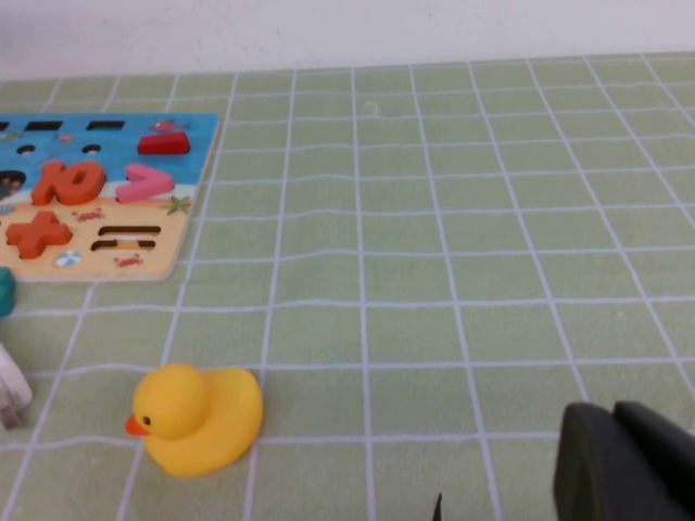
[INFO] rubber duck visible: true
